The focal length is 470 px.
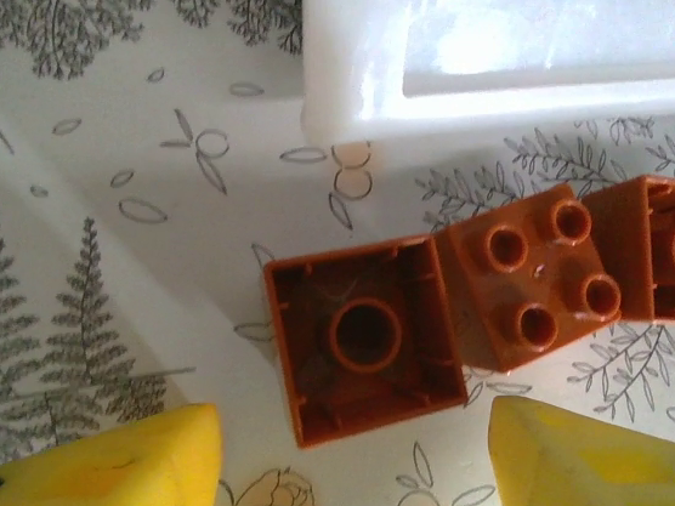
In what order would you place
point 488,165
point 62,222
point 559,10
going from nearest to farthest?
1. point 559,10
2. point 62,222
3. point 488,165

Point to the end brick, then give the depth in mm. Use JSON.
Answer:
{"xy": [367, 336], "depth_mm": 91}

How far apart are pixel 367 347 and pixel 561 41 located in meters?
0.064

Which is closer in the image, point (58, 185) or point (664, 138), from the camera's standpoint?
point (58, 185)

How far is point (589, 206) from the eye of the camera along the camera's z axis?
113mm

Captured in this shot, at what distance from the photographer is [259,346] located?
3.99 inches

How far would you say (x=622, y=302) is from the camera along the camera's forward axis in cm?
10.0

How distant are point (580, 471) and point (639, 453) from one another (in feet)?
0.043

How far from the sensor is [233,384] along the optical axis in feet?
0.326

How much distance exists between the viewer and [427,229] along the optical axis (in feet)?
0.370

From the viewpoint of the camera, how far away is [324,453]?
10.1cm

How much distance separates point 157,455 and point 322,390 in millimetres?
31

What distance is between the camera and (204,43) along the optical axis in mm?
108

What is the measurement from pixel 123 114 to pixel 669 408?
15.1cm

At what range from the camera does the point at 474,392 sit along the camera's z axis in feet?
0.361

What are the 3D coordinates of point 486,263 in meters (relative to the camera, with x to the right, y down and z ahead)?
(0.029, 0.002, 0.090)

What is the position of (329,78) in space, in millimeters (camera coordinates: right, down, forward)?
(-1, -26, 69)

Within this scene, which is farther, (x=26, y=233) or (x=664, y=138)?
(x=664, y=138)
